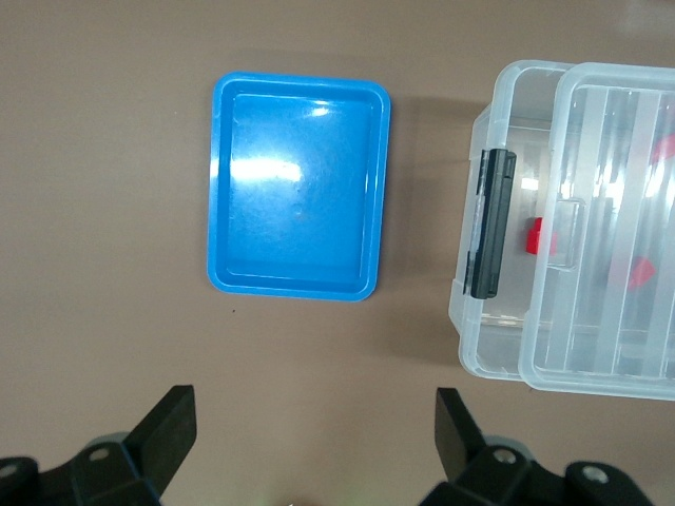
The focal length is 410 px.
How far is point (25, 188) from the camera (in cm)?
64.0
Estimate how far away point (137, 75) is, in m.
0.620
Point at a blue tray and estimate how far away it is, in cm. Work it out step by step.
Location: (299, 142)
Edge pixels: (288, 295), (303, 76)
Apparent size = sqrt((303 - 288)^2 + (295 - 76)^2) = 220 px
Physical size ≈ 32.9 cm
Depth = focal length * physical size / apparent size = 410 * 32.9 / 220 = 61.3 cm
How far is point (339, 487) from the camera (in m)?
0.712
